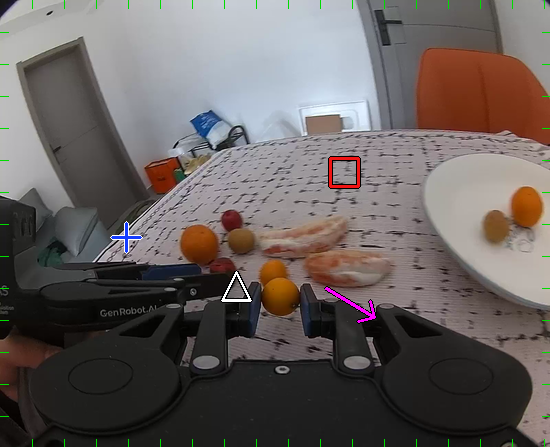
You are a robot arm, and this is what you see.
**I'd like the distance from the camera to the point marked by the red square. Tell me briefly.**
The depth is 321 mm.

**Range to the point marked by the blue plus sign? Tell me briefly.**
That's 349 mm.

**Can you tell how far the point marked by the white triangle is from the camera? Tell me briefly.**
That's 221 mm.

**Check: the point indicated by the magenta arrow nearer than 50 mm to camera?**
No.

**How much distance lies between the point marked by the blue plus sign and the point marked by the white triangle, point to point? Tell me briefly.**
About 243 mm apart.

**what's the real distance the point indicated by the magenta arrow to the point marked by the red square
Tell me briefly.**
Roughly 261 mm.

